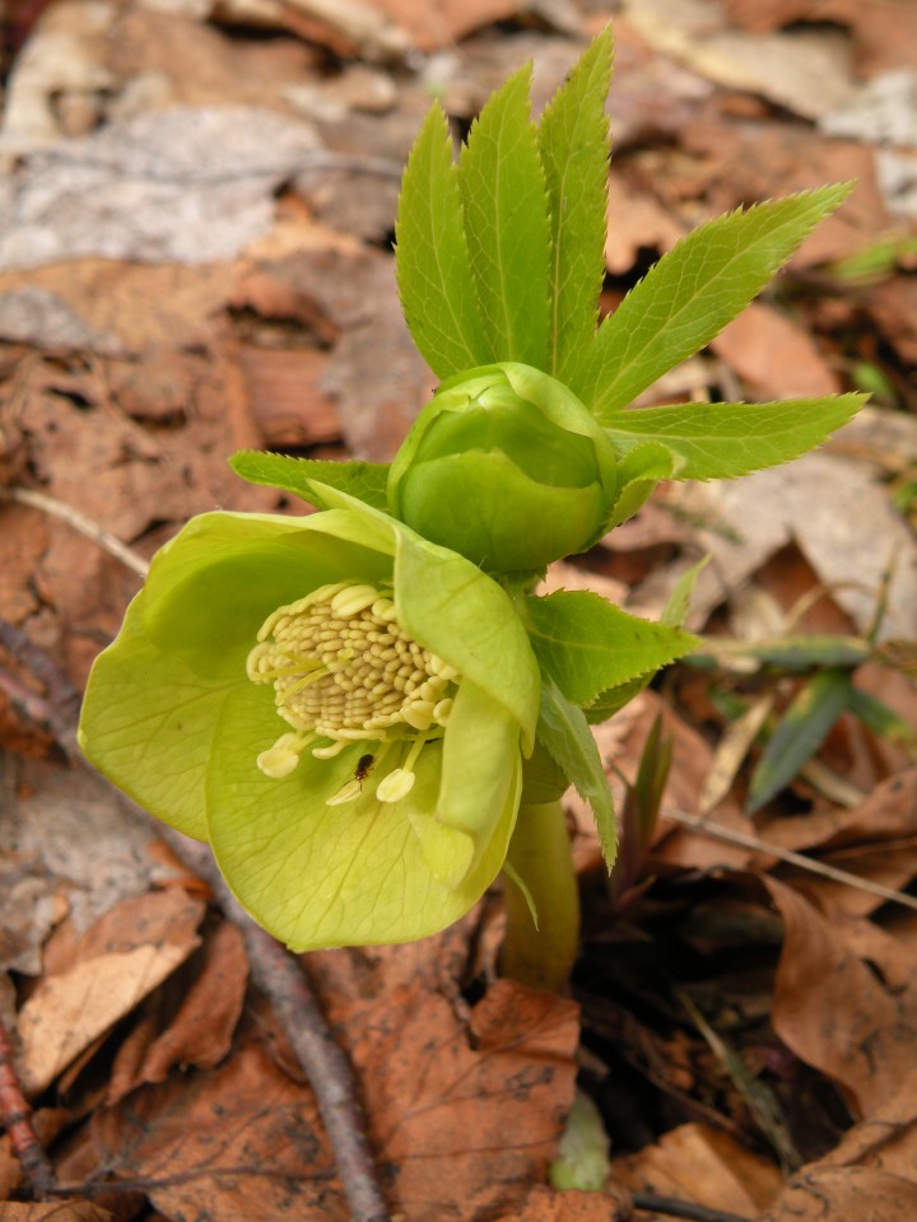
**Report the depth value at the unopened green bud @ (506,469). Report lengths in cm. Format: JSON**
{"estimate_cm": 17.4}

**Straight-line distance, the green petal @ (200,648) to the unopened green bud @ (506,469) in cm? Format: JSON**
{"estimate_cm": 4.5}

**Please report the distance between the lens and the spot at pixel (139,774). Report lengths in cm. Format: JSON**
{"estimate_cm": 19.1}

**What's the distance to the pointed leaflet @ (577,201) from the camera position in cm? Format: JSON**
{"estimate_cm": 19.1}

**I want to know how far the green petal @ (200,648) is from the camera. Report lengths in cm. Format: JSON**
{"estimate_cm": 19.4}

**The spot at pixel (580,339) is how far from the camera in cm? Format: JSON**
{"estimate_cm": 19.5}

